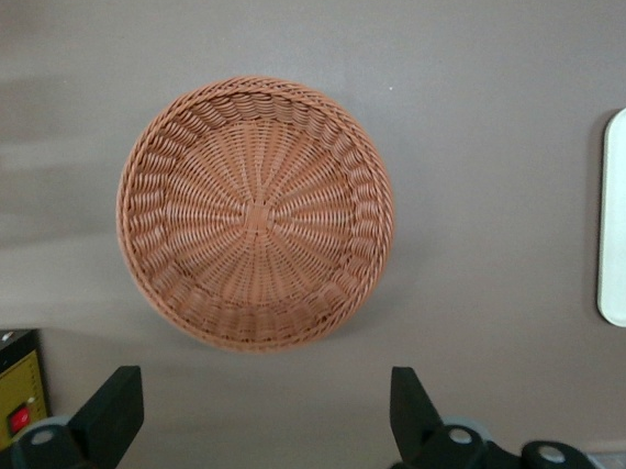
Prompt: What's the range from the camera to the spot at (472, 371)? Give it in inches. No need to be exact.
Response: 21 in

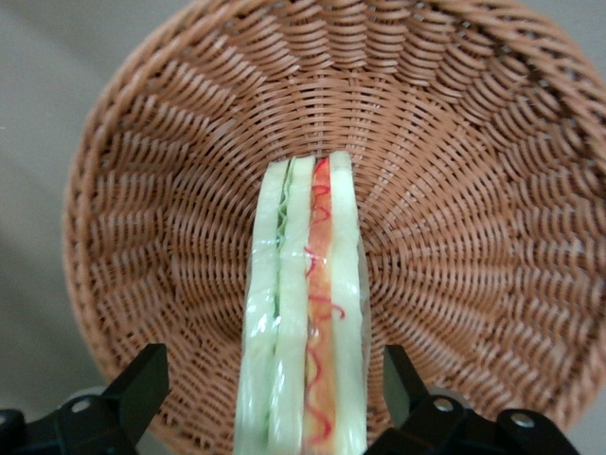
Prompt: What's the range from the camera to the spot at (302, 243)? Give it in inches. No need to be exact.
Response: 6 in

